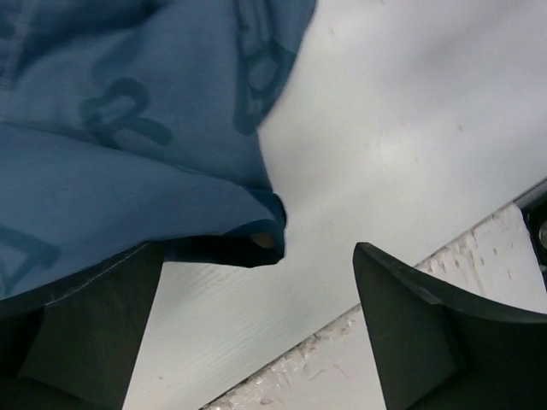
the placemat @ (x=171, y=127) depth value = 22 centimeters
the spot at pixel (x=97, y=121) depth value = 22 centimeters
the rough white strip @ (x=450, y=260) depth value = 31 centimeters
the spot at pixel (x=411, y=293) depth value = 9 centimeters
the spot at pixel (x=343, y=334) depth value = 29 centimeters
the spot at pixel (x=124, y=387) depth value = 11 centimeters
